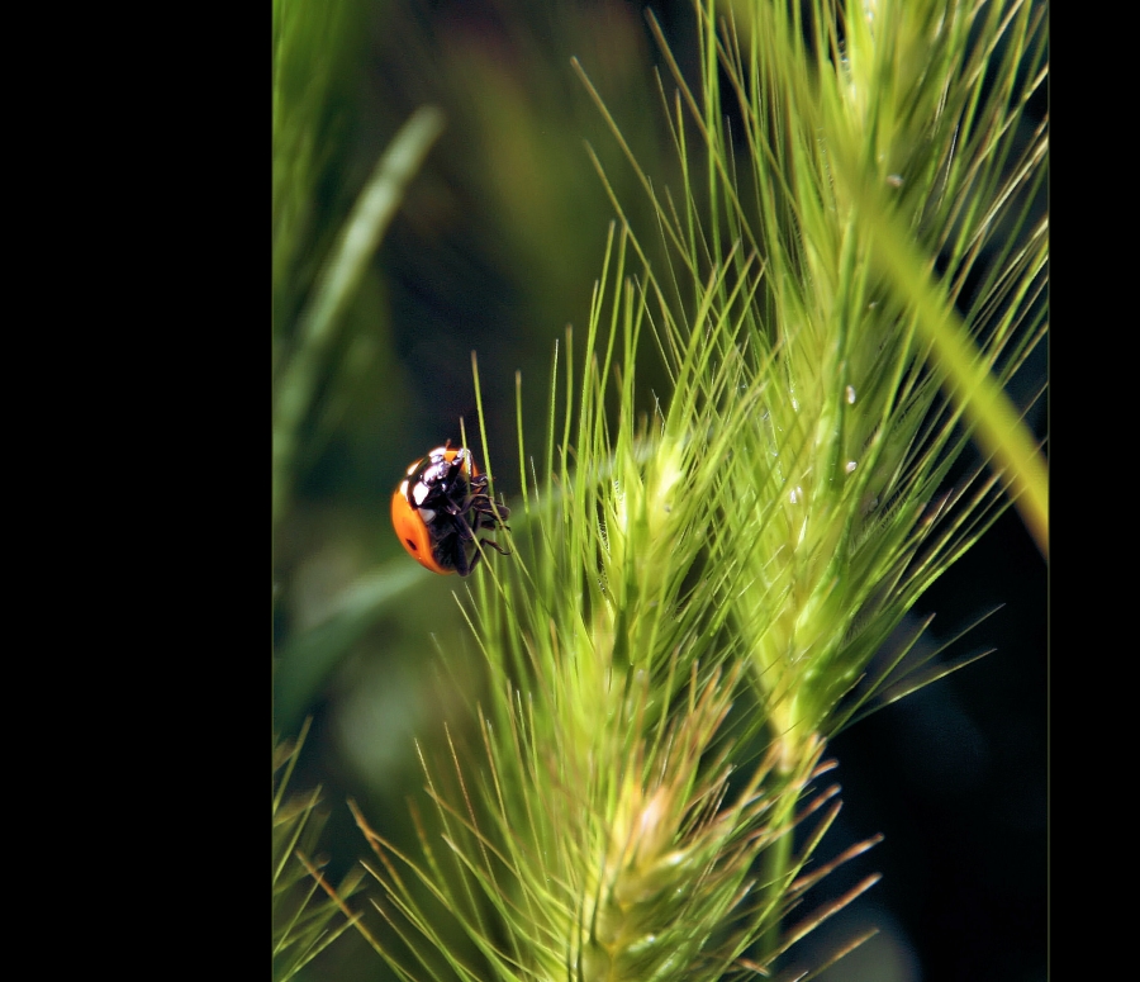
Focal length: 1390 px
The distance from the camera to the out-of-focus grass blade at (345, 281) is 74 mm.
